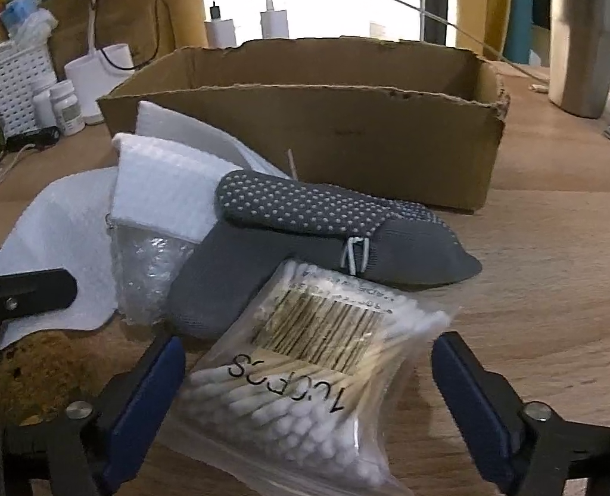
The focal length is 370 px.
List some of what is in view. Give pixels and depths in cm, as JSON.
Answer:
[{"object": "desk", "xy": [581, 322], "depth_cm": 13.4}]

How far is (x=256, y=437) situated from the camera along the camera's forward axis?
0.10m

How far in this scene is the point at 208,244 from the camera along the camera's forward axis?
0.14 m

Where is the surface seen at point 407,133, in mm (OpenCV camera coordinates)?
(50, -56, 169)

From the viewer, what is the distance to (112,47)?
392 mm

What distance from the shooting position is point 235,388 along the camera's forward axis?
0.338 ft

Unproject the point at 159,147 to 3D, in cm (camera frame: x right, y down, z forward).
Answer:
(-6.1, -4.2, 14.2)

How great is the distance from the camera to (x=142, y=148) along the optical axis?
13.6 cm

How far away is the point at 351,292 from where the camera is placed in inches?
4.93

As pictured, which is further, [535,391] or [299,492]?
[535,391]

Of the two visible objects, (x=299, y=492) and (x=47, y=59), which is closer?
(x=299, y=492)

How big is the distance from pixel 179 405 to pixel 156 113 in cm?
14.7

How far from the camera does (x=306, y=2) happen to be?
1.52 metres

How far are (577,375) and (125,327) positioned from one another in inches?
8.02

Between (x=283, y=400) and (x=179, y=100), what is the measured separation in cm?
17.2

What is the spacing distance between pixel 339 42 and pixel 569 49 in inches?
9.76

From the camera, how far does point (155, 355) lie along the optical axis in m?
0.09

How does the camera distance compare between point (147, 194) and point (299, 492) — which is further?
point (147, 194)
